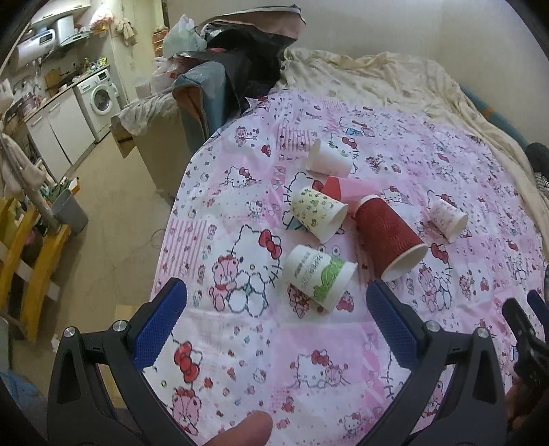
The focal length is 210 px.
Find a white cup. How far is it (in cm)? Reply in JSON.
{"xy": [328, 159], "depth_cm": 38.3}
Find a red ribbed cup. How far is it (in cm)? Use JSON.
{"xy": [387, 233], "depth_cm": 26.9}
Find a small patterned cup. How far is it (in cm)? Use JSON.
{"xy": [447, 215], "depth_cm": 30.4}
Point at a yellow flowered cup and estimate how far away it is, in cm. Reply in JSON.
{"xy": [319, 212], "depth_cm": 29.0}
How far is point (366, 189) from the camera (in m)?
0.338
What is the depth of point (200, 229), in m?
0.332
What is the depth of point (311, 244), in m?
0.327
